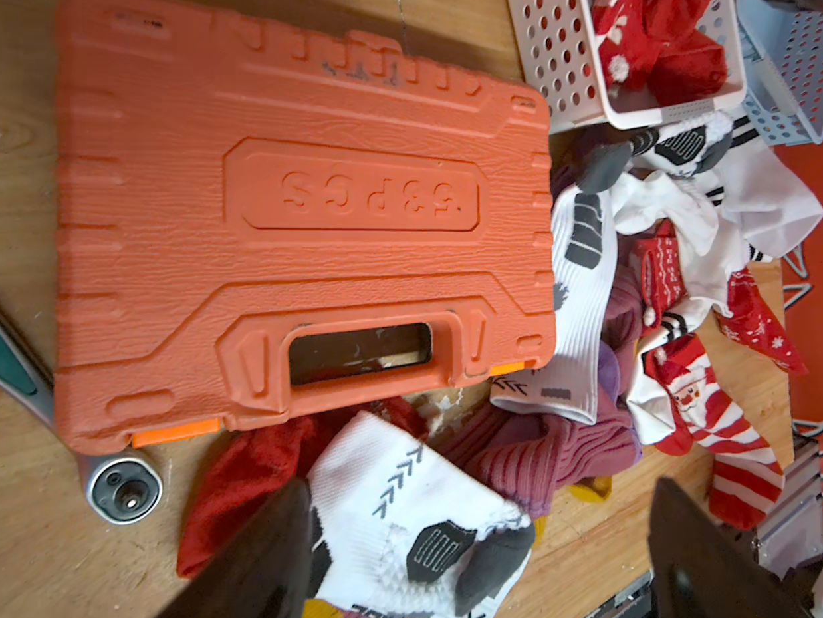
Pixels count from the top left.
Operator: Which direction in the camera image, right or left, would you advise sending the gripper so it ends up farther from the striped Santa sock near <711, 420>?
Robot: Left
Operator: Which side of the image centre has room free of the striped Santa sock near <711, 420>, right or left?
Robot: Left
